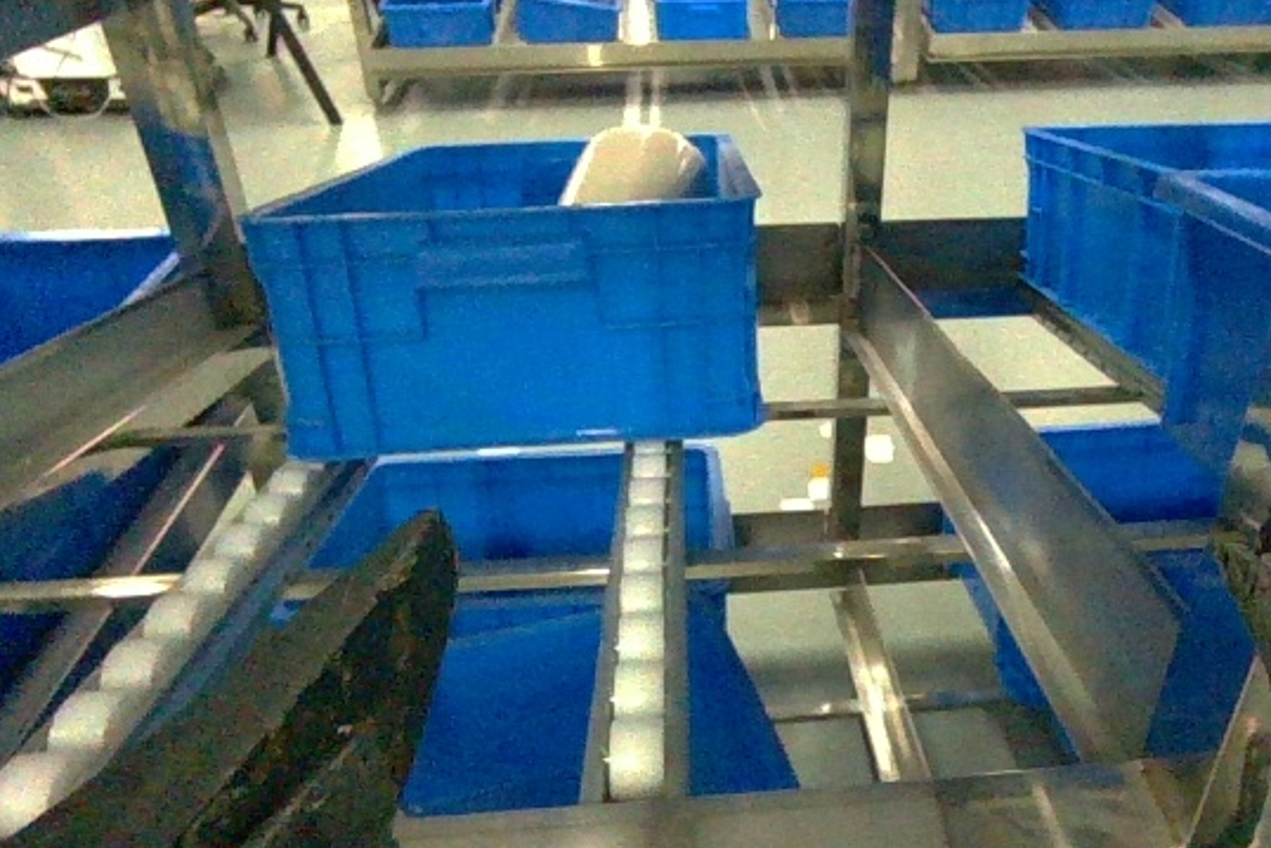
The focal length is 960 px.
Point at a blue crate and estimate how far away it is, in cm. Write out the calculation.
Pixel: (457, 308)
Edge pixels: (270, 310), (751, 279)
Span in the image = √((751 - 270)² + (310 - 279)²) = 482 px
Real span ≈ 29.5 cm
Distance = focal length · real span / span in the image = 960 · 29.5 / 482 = 58.8 cm
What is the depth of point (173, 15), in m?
0.85
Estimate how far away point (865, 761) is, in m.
1.03
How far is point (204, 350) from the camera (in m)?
0.89
